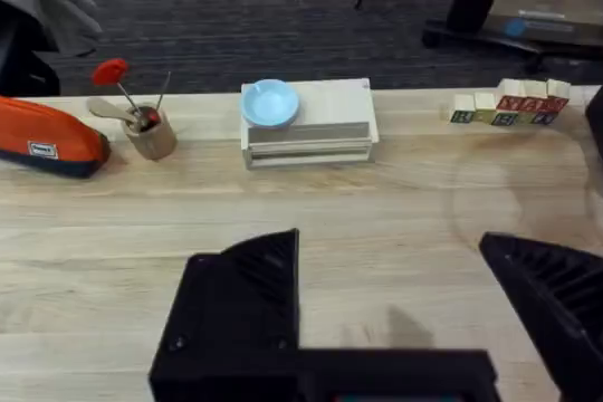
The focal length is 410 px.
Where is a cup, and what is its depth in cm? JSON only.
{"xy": [153, 141], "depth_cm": 56.5}
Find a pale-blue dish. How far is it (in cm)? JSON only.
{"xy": [270, 98], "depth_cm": 56.2}
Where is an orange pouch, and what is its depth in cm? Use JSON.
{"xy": [17, 130], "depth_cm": 54.0}
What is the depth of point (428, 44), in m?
1.850
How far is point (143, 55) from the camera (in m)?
1.895
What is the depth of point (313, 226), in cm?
55.1
